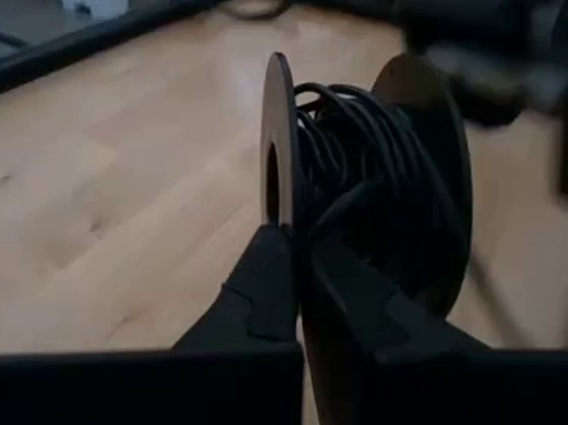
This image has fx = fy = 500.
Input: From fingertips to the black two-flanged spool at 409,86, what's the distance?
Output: 0.059 meters
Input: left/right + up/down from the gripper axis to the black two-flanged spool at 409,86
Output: right 0.032 meters / up 0.029 meters
